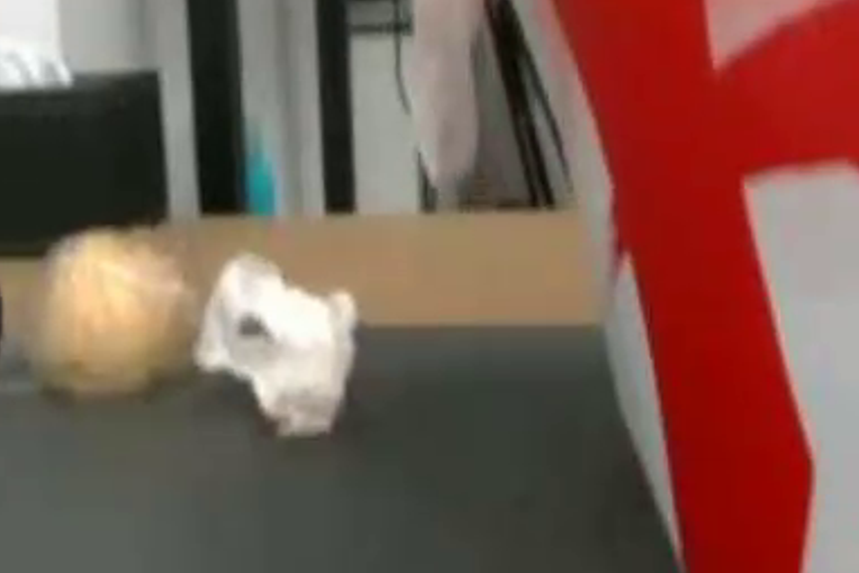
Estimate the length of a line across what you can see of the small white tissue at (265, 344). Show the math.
Actual size ≈ 7.2 cm
Endpoints: (202, 319), (347, 376)
Apparent size = √((347 - 202)² + (376 - 319)²) = 156 px
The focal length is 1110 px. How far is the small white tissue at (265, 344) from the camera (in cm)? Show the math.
Depth = focal length × actual size / apparent size = 1110 × 7.2 / 156 = 51.2 cm
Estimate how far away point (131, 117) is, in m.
0.867
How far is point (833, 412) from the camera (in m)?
0.220
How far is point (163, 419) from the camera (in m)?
0.526
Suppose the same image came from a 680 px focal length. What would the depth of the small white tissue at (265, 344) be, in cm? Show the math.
Depth = focal length × actual size / apparent size = 680 × 7.2 / 156 = 31.4 cm
